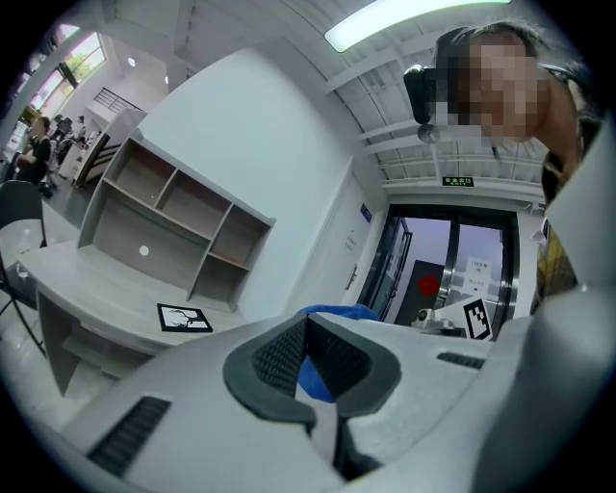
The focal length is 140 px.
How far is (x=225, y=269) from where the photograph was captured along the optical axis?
0.81 metres

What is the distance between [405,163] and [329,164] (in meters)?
1.23

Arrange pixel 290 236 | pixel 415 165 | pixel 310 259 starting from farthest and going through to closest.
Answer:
pixel 415 165
pixel 310 259
pixel 290 236

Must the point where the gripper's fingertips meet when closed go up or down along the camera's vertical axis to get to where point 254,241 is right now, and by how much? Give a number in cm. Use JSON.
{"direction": "up", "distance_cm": 8.6}

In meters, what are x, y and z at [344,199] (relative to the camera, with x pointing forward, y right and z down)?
(1.452, 0.385, -0.486)

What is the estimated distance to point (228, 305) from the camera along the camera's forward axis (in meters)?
0.79

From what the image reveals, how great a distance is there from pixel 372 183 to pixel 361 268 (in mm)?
1159

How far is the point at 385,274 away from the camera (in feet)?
6.95

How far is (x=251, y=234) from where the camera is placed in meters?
0.89

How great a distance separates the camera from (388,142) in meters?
1.37

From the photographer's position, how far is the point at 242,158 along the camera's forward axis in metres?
0.76

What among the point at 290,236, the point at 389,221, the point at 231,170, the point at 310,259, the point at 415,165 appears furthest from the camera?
the point at 389,221

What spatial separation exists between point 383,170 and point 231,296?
2462 millimetres

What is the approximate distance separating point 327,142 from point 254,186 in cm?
83.6

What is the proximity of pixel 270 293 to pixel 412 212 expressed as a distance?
2.39 meters

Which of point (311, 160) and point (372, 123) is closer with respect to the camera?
point (311, 160)

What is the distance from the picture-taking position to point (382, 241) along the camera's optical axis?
210.0 centimetres

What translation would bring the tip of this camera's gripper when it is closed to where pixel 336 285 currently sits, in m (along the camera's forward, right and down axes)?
(1.497, 0.325, 0.396)

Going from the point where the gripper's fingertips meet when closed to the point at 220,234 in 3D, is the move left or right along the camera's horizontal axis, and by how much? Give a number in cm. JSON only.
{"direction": "left", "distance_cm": 50.6}

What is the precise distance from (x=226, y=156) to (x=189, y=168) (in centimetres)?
24.3

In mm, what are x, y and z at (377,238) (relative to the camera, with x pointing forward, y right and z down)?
(2066, 1066, -119)

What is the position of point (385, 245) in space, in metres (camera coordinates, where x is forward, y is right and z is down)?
(2.128, 1.233, -0.018)

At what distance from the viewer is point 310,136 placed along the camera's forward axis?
1038mm

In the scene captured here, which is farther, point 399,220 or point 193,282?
point 399,220

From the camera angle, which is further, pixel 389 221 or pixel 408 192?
pixel 389 221

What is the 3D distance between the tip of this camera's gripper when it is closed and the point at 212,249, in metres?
0.84

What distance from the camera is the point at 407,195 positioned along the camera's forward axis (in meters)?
1.98
